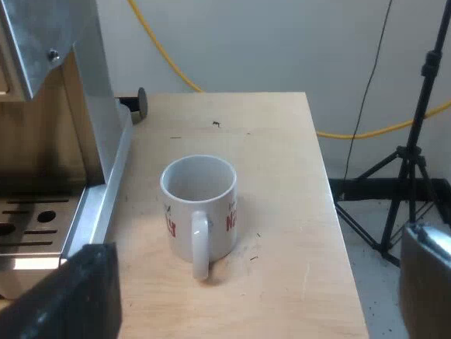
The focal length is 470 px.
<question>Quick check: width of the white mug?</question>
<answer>7.6cm</answer>
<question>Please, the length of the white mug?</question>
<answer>13.9cm</answer>
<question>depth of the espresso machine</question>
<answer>51.7cm</answer>
